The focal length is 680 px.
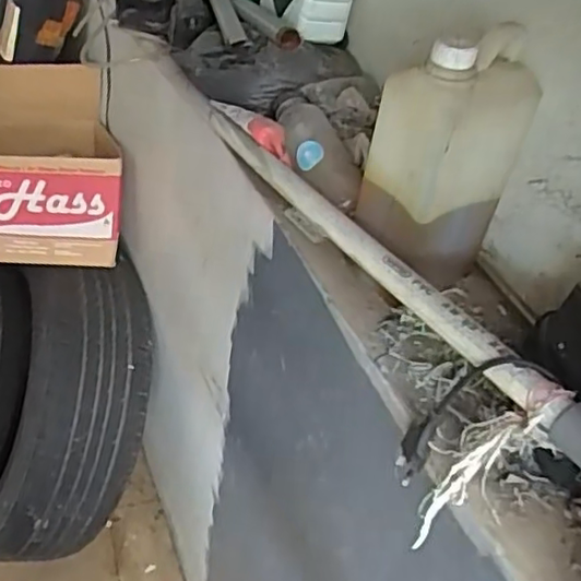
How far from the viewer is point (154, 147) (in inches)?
39.38

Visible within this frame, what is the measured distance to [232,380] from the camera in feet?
2.80

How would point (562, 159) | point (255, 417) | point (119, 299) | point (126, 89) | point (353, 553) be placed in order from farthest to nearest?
point (119, 299) → point (126, 89) → point (255, 417) → point (353, 553) → point (562, 159)

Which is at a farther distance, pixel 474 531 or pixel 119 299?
pixel 119 299

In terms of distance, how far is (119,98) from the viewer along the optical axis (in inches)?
39.24

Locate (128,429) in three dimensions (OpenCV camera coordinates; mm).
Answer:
(-253, 215, 1050)

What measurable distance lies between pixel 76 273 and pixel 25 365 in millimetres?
164

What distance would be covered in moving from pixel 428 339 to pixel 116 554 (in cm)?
102.1

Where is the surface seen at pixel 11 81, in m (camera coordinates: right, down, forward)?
(-0.466, -0.349, 1.076)

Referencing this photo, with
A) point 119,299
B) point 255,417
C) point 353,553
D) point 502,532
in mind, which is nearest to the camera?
point 502,532

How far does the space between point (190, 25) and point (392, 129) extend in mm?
399

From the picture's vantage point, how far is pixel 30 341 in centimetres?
103.4

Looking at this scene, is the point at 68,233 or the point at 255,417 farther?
the point at 68,233

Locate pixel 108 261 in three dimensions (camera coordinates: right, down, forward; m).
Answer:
(-0.299, -0.047, 1.090)

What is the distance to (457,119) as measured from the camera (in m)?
0.44

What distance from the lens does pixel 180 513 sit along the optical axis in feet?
4.44

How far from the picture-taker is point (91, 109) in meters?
1.16

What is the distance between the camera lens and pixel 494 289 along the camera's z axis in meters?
0.59

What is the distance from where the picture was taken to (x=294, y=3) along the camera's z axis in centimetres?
67.4

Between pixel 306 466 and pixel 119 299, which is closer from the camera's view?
pixel 306 466

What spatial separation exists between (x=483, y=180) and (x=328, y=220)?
11.6cm

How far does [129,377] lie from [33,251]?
0.25 meters

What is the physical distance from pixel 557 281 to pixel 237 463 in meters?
0.50
